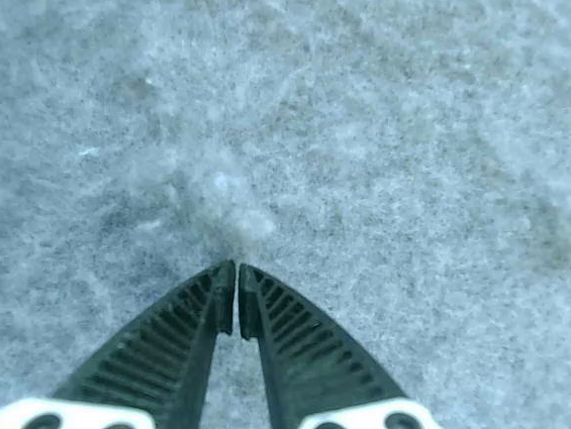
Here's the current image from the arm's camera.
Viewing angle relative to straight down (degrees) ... 6 deg
